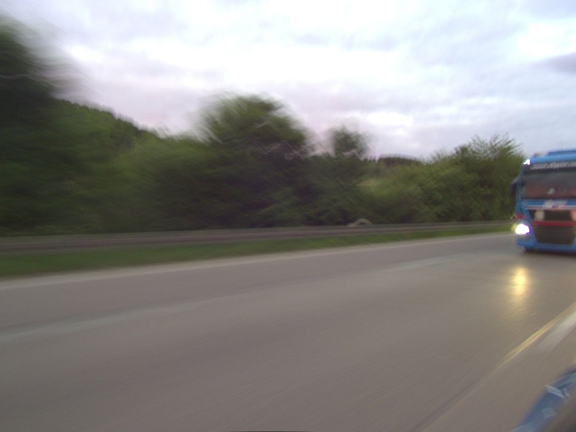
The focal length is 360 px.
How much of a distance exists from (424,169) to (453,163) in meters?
5.91

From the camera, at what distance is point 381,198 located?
24486 millimetres

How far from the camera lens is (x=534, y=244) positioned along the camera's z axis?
533 inches

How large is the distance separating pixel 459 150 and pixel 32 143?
37473mm

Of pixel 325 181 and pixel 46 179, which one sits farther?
pixel 325 181

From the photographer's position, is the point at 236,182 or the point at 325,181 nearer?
the point at 236,182

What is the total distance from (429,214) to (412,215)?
2.43 m

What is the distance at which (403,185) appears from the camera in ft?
90.3

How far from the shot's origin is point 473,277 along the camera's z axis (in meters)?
8.28

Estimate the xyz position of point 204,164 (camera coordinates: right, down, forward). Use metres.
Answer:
(-3.73, -2.23, 15.80)

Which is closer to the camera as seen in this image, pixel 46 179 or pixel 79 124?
pixel 46 179

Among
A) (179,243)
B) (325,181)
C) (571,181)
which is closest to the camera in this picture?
(179,243)

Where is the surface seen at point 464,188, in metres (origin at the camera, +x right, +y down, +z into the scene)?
(16.90, -2.57, 35.08)

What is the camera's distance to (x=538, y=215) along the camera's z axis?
13477mm

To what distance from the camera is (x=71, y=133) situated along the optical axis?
40.2 ft

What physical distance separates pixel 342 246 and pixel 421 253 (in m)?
3.14

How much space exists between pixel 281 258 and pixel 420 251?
5.79m

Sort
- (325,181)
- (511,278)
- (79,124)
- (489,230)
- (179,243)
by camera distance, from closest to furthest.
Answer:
(511,278), (179,243), (79,124), (325,181), (489,230)

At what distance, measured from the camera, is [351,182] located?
22639mm

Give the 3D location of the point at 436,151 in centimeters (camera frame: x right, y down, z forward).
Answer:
(1346, -568, 3313)

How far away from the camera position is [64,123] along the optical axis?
12.4 meters

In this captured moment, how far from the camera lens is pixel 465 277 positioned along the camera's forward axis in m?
8.36

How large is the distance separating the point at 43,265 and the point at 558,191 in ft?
52.6
